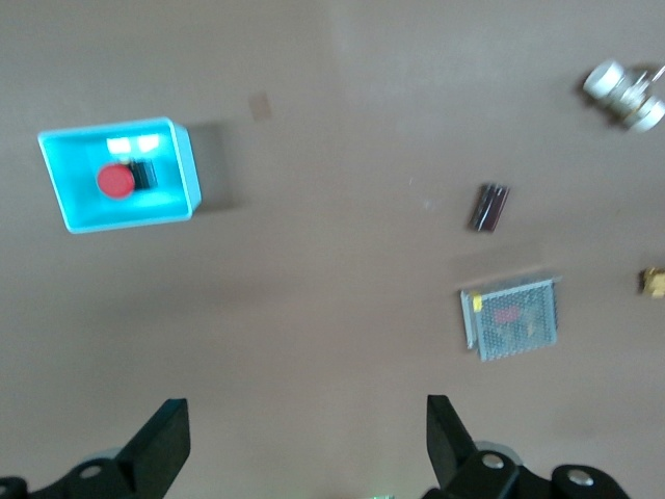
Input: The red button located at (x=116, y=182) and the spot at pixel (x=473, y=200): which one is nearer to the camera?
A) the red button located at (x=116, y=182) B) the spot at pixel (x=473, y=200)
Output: A
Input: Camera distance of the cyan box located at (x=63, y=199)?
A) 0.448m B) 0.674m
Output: A
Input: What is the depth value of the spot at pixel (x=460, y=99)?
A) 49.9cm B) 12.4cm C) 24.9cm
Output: A
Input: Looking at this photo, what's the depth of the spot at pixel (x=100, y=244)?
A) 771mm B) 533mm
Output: B
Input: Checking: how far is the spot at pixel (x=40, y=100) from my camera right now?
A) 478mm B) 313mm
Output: A
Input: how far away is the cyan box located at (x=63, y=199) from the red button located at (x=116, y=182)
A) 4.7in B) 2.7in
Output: B
